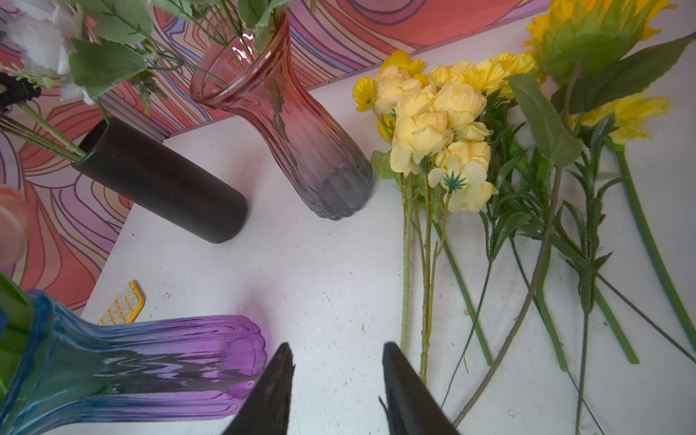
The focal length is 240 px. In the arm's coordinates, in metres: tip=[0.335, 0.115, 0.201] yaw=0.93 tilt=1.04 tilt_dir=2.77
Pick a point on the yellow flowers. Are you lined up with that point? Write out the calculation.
Yellow flowers: at (433, 124)
Going straight down, the gripper lands at: (413, 362)
Offset right in the picture: about 0.061 m
Offset up in the picture: about 0.186 m
Picture right, in the arm's axes = (cos(yaw), sin(yaw)) = (cos(0.93), sin(0.93)) = (0.598, 0.802)
Picture up, in the arm's axes = (-sin(yaw), cos(yaw)) = (-0.802, 0.598)
Move = offset right * picture right + offset up * picture up = 0.061 * (0.598, 0.802) + 0.186 * (-0.802, 0.598) = (-0.113, 0.160) m
Goal = tip + move = (0.335, 0.115) + (-0.113, 0.160) = (0.222, 0.275) m
Distance to move = sqrt((-0.113)^2 + 0.160^2) = 0.196 m
Lined up (within 0.02 m)? 0.196 >= 0.02, so no
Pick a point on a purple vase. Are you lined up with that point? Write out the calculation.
Purple vase: at (169, 358)
Going straight down, the gripper lands at: (413, 362)
Offset right in the picture: about -0.205 m
Offset up in the picture: about 0.001 m
Picture right, in the arm's axes = (cos(yaw), sin(yaw)) = (cos(0.93), sin(0.93)) = (0.598, 0.802)
Picture up, in the arm's axes = (-sin(yaw), cos(yaw)) = (-0.802, 0.598)
Move = offset right * picture right + offset up * picture up = -0.205 * (0.598, 0.802) + 0.001 * (-0.802, 0.598) = (-0.123, -0.164) m
Goal = tip + move = (0.335, 0.115) + (-0.123, -0.164) = (0.212, -0.049) m
Distance to move = sqrt((-0.123)^2 + (-0.164)^2) = 0.205 m
Lined up (within 0.02 m)? 0.205 >= 0.02, so no
